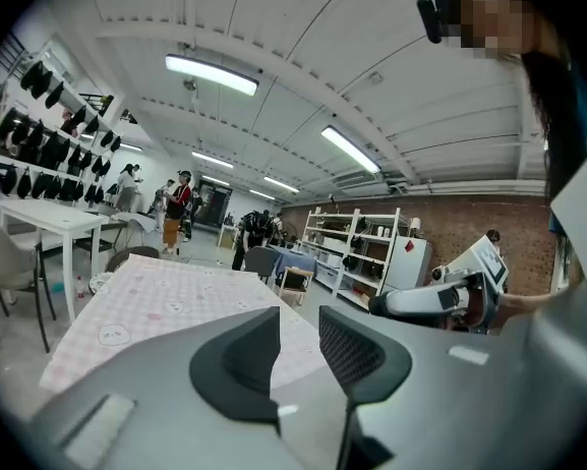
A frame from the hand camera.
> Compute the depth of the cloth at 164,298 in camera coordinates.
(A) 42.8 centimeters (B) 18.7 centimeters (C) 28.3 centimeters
A
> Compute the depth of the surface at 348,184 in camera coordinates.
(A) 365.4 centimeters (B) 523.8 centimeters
A
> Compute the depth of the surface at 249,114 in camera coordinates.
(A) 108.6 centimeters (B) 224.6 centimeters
B
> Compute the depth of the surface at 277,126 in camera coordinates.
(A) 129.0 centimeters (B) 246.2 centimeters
B
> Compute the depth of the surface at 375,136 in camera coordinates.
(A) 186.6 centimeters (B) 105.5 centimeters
A
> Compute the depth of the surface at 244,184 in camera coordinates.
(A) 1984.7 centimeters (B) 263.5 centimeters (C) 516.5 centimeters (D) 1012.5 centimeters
C
